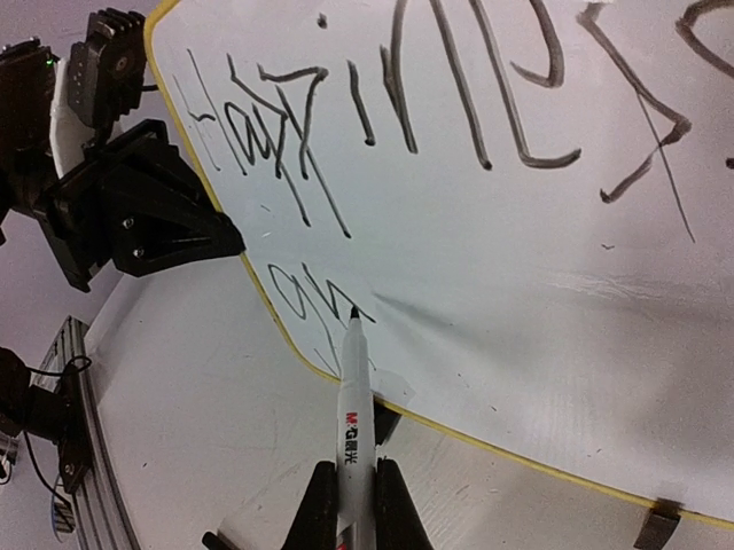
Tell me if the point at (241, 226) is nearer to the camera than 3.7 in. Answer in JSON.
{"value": false}
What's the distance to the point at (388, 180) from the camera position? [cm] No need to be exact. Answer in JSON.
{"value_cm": 11}
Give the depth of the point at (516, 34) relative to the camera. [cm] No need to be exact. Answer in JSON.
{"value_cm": 6}
